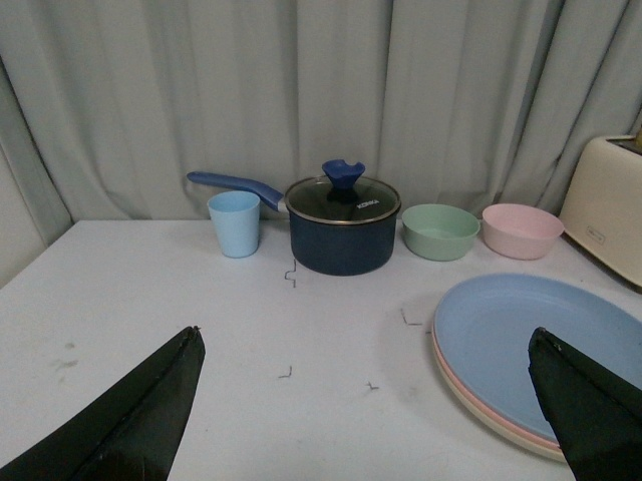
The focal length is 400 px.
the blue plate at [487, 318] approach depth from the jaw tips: 0.291 m
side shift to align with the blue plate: 0.190 m to the right
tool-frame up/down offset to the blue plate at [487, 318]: 0.243 m down
